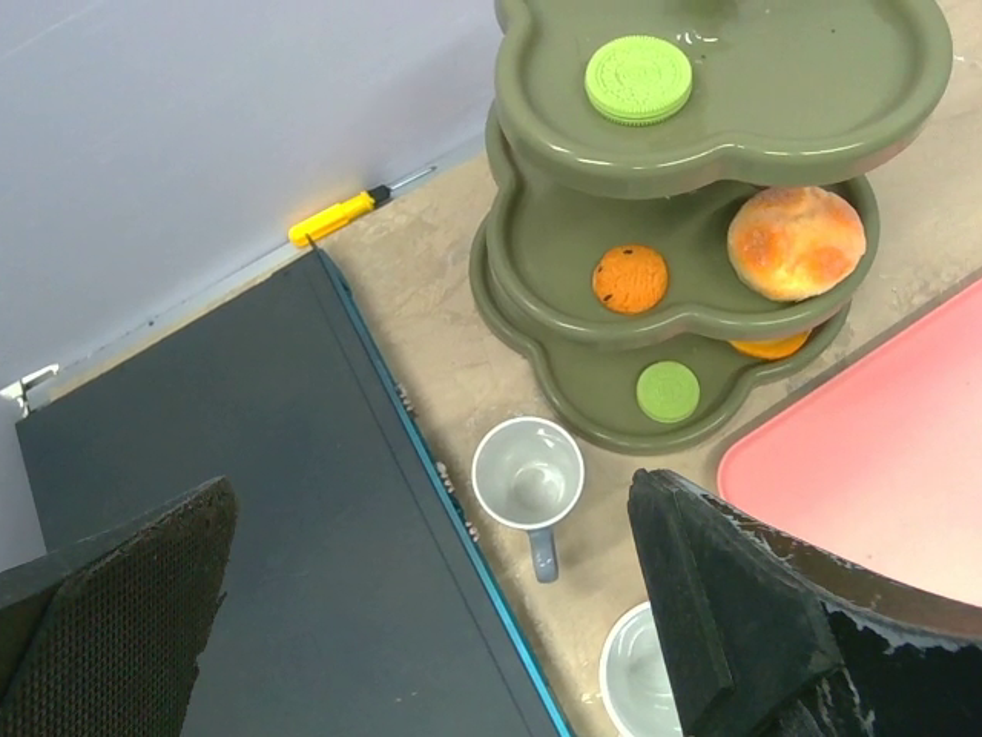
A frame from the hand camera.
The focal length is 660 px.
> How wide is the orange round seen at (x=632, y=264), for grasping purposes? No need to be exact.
4 centimeters
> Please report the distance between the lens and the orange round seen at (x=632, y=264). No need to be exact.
Somewhere near 37 centimeters.
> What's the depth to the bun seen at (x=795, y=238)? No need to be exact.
About 33 centimeters from the camera.
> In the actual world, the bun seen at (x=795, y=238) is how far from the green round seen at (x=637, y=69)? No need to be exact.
I get 12 centimeters.
